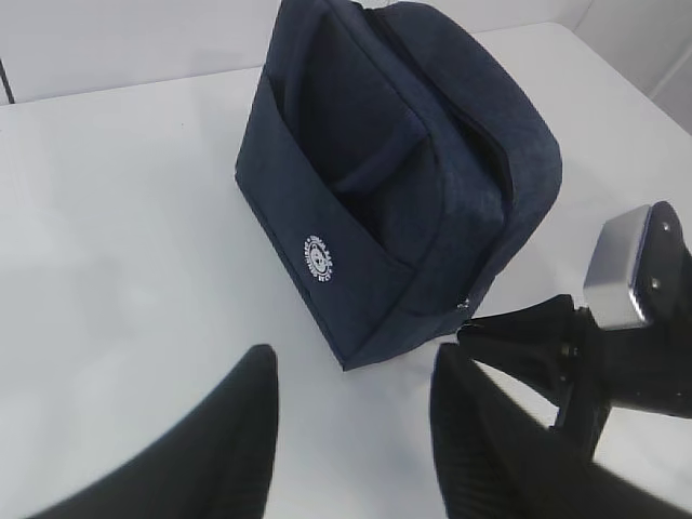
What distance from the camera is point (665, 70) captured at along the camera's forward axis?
108.8 centimetres

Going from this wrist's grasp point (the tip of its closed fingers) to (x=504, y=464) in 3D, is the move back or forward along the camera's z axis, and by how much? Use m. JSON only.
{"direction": "back", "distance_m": 0.047}

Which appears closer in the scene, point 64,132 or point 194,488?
point 194,488

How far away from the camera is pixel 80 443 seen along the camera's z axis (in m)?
0.328

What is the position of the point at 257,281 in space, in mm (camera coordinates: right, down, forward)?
(-70, 32, 421)

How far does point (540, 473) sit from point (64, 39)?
19.99 inches

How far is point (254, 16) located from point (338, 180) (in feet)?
0.929

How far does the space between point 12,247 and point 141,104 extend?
18.0 cm

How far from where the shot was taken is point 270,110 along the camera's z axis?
0.358m

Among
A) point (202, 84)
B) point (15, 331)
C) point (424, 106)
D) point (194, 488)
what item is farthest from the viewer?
point (202, 84)

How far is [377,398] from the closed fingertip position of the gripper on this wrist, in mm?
281

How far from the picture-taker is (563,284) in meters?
0.493

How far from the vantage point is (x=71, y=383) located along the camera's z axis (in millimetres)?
346

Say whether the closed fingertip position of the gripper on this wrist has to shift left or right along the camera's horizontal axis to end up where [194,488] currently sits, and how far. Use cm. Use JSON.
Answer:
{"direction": "left", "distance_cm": 2.1}

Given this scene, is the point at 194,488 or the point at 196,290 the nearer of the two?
the point at 194,488

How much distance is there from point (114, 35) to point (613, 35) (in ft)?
2.548

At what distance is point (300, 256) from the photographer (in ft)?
1.304

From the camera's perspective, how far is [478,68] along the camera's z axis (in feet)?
1.053

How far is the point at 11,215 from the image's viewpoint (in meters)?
0.404

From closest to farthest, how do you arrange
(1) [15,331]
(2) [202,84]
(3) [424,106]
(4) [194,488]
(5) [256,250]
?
(4) [194,488]
(3) [424,106]
(1) [15,331]
(5) [256,250]
(2) [202,84]

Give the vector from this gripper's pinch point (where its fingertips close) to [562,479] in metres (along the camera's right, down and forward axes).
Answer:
(0.026, -0.001, -0.051)

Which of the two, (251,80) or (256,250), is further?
(251,80)

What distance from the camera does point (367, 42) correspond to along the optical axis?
0.974ft

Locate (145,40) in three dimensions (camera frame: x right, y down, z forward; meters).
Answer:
(-0.183, -0.184, 0.491)

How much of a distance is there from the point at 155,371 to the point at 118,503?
1.054 ft

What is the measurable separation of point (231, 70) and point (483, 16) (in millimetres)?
351

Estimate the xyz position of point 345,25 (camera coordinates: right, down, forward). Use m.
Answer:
(0.000, -0.121, 0.300)
